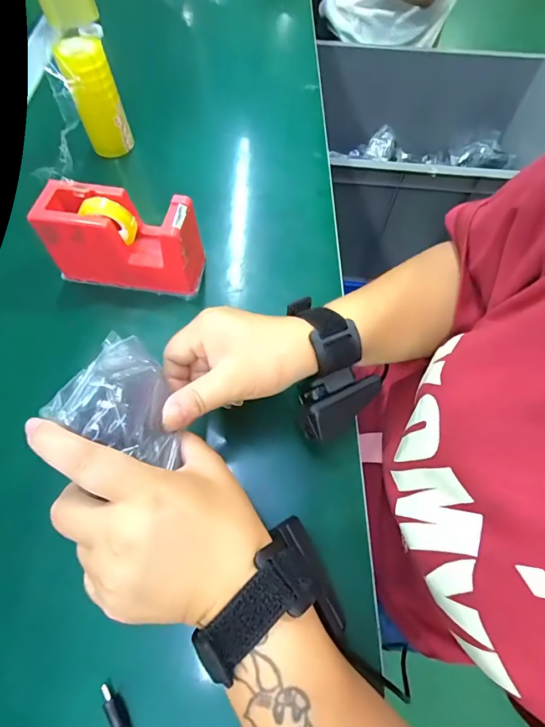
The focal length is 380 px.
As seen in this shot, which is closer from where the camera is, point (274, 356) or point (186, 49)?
point (274, 356)

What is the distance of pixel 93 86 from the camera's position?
1.285 ft

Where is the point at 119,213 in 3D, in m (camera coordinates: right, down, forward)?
(-0.125, -0.123, 0.309)

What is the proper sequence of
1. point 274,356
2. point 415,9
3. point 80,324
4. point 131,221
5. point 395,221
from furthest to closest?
point 415,9, point 395,221, point 80,324, point 131,221, point 274,356

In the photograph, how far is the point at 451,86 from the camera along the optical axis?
82.3cm

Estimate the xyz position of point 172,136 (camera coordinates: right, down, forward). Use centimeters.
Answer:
(-27.4, -62.1, 103.5)

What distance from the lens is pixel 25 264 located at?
14.45 inches

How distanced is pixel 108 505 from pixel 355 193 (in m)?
0.650

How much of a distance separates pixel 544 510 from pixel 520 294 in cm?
11.4

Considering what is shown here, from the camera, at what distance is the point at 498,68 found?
788 millimetres

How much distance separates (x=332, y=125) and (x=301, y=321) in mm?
904

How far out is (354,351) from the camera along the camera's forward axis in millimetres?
258

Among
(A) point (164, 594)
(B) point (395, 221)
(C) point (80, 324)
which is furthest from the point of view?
(B) point (395, 221)

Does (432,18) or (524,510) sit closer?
(524,510)

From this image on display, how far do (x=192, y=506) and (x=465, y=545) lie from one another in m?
0.152

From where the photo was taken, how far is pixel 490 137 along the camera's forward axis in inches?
35.65

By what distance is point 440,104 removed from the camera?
860 mm

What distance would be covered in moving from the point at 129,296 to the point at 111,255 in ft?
0.158

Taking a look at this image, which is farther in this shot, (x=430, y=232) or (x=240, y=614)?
(x=430, y=232)

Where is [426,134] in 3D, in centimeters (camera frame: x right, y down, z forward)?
(38.1, -56.7, 93.6)

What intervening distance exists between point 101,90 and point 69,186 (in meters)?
0.160

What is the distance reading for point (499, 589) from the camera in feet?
0.601

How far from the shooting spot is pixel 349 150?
99.7 cm
